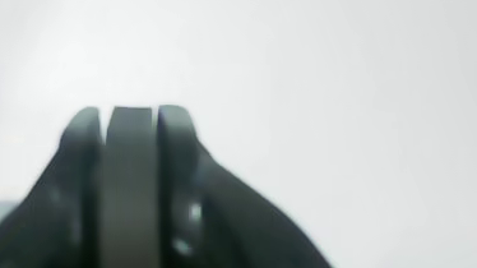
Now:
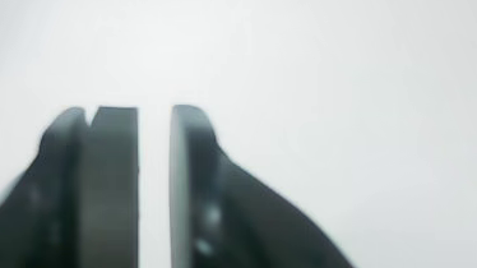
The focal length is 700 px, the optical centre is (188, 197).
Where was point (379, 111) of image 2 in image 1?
hidden
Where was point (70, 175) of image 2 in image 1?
on the gripper
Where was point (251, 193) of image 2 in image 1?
on the gripper
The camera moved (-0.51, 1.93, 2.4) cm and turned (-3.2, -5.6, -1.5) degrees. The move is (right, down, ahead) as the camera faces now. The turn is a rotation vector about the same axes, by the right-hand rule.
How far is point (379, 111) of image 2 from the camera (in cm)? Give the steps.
In image 1: hidden, so can't triangulate
Depth by eye ≈ 16.3 cm
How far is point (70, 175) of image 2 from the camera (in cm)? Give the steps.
In image 1: it moves with the camera, so can't triangulate
Depth by eye ≈ 9.6 cm
